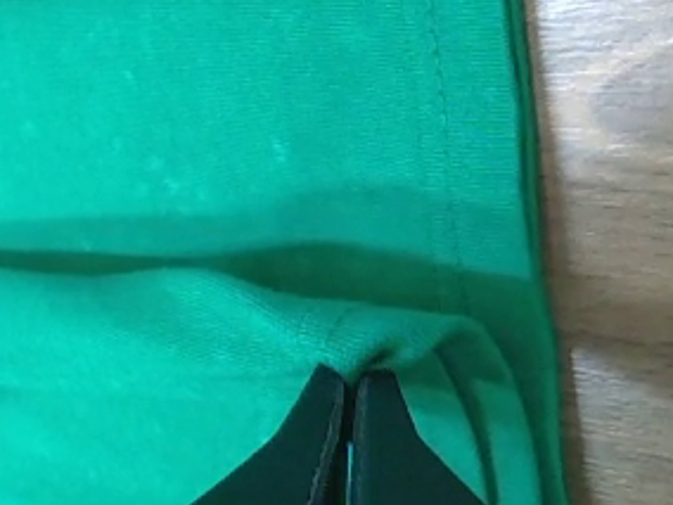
How far does the camera sit from point 529,271?
Answer:
Point 529,271 sits about 15.4cm away.
What is the distance between point 150,347 and point 330,126, measured point to point?
Answer:
Roughly 6.6cm in a straight line.
Give me the range from the camera to point 330,126.
Answer:
About 17.1cm.
I want to know how far point 95,432 is from the camera.
Answer:
It's 24.0cm away.
